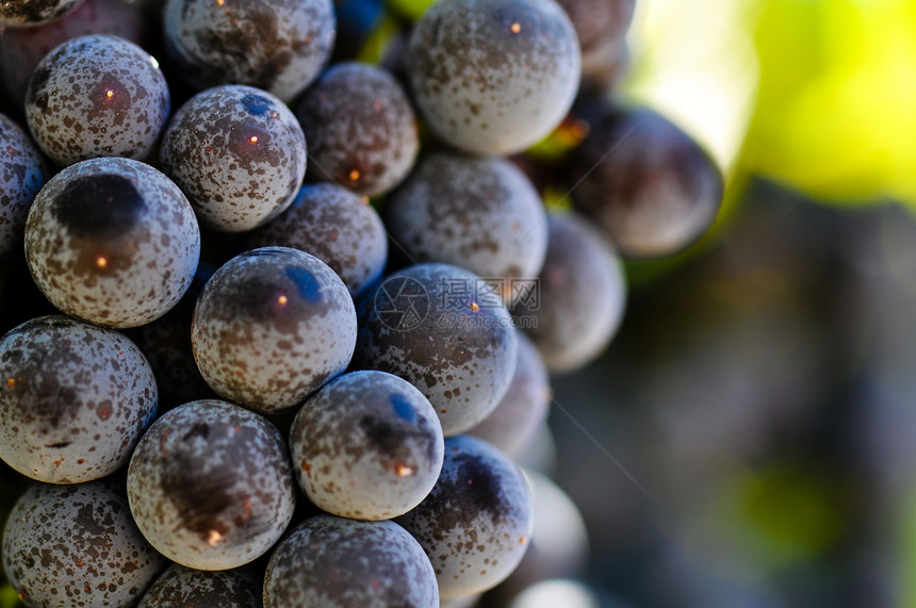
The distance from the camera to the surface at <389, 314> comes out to 0.078 m.
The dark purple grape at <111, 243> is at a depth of 0.066 m.
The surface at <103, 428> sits 0.069 m from the camera.
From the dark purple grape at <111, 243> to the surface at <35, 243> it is 0.007 m.
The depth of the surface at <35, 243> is 0.067 m.
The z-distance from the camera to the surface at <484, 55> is 0.086 m.
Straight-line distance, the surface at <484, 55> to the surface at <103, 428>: 0.051 m.
